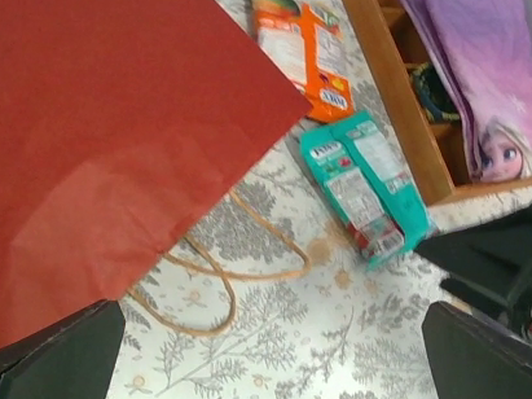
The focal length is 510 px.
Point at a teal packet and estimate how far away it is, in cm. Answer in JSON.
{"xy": [365, 184], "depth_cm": 56.2}
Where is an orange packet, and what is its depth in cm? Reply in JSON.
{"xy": [299, 33], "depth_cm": 58.4}
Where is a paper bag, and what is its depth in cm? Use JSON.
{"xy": [69, 102], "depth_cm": 32.1}
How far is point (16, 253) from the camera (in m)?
0.284
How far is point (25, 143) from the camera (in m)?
0.301
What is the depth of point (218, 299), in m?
0.463
